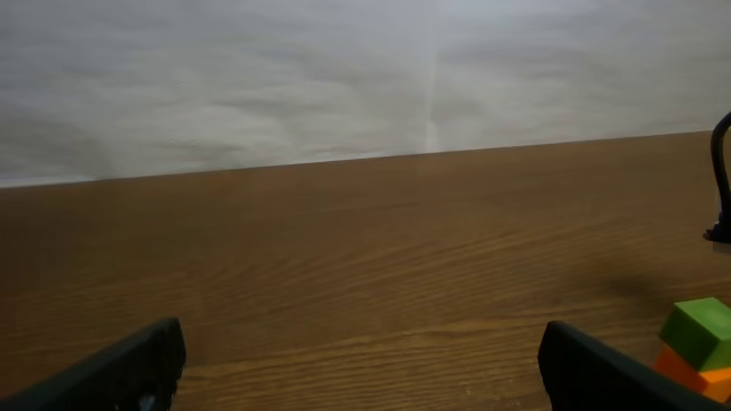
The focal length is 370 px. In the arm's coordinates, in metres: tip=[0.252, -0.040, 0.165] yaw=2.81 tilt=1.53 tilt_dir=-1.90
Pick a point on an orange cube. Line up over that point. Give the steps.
Orange cube: pixel (709, 383)
Where the gripper would land: below the image
Error right in the image ≈ 0.194 m
Error up in the image ≈ 0.071 m
Image right, in the arm's axes = (cos(yaw), sin(yaw)) = (cos(2.81), sin(2.81)) = (-0.946, 0.326)
Image up, in the arm's axes = (-sin(yaw), cos(yaw)) = (-0.326, -0.946)
Move = error right · image right + error up · image up = 0.194 · (-0.946, 0.326) + 0.071 · (-0.326, -0.946) = (-0.207, -0.004) m
New position = tip + move = (0.252, -0.040) + (-0.207, -0.004) = (0.045, -0.044) m
Length of the move = √((-0.207)² + (-0.004)²) = 0.207 m
Lined up before the move (within 0.02 m)? 0.207 ≥ 0.02, so no
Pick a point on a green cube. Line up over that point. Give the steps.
Green cube: pixel (697, 329)
Where the gripper would land: below the image
Error right in the image ≈ 0.190 m
Error up in the image ≈ 0.088 m
Image right, in the arm's axes = (cos(yaw), sin(yaw)) = (cos(2.81), sin(2.81)) = (-0.946, 0.326)
Image up, in the arm's axes = (-sin(yaw), cos(yaw)) = (-0.326, -0.946)
Move = error right · image right + error up · image up = 0.190 · (-0.946, 0.326) + 0.088 · (-0.326, -0.946) = (-0.208, -0.021) m
New position = tip + move = (0.252, -0.040) + (-0.208, -0.021) = (0.044, -0.061) m
Length of the move = √((-0.208)² + (-0.021)²) = 0.209 m
Lined up before the move (within 0.02 m)? 0.209 ≥ 0.02, so no
